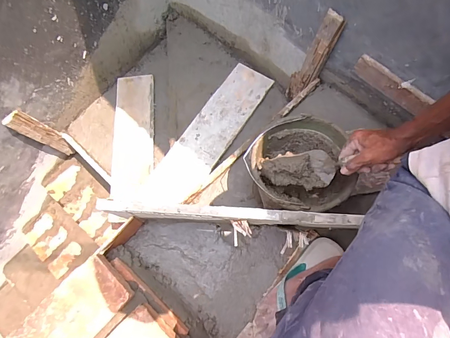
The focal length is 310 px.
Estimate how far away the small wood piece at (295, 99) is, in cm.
98.5
